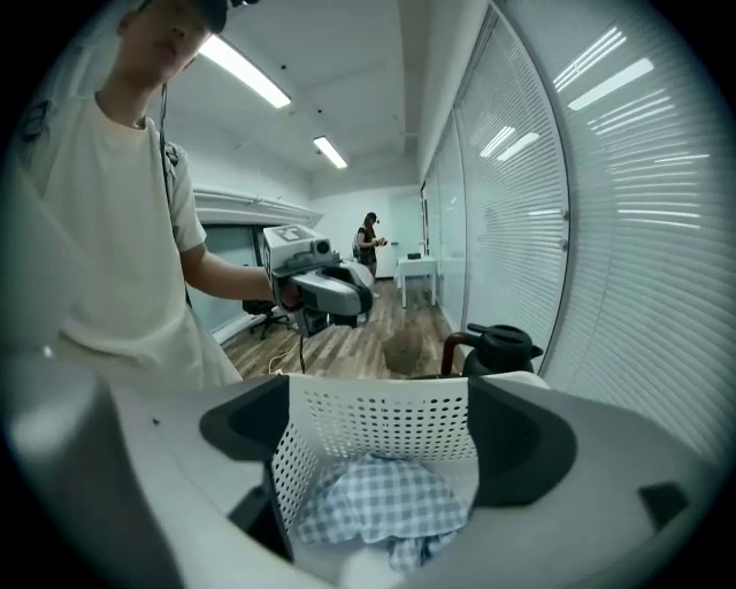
What is the distance between the camera and pixel (414, 255)?
1) 1.4 m 2) 2.9 m 3) 5.9 m
2
Checking: how far is pixel (408, 408) from my camera right now?
1) 0.2 m 2) 0.4 m 3) 0.1 m
1
I'd like the distance from the camera to the basket wall @ (380, 431).
1) 0.4 m 2) 0.9 m 3) 0.2 m 4) 1.9 m
3
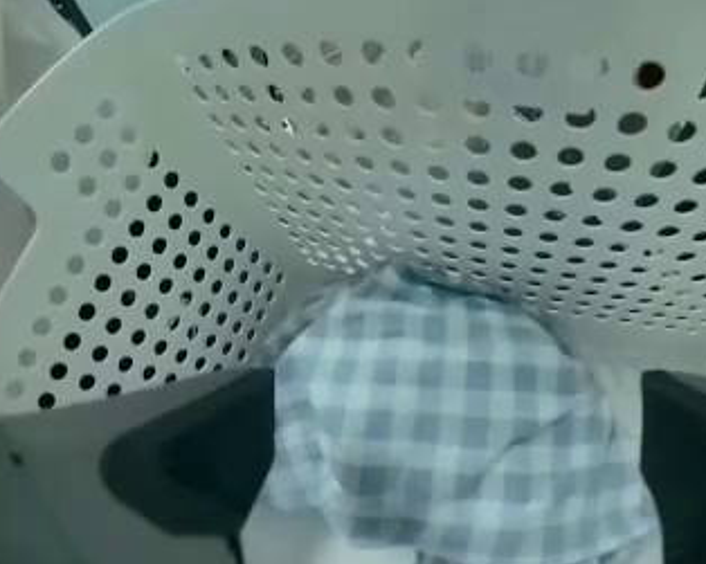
What is the distance between the camera and pixel (234, 162) in m? Roughly is fine.
0.2 m
Checking: how far is pixel (151, 286) from my camera right now?
1) 0.4 m 2) 0.1 m 3) 0.2 m
3
I'd like the distance from the camera to pixel (180, 201). In m, please. Roughly is fine.
0.2 m
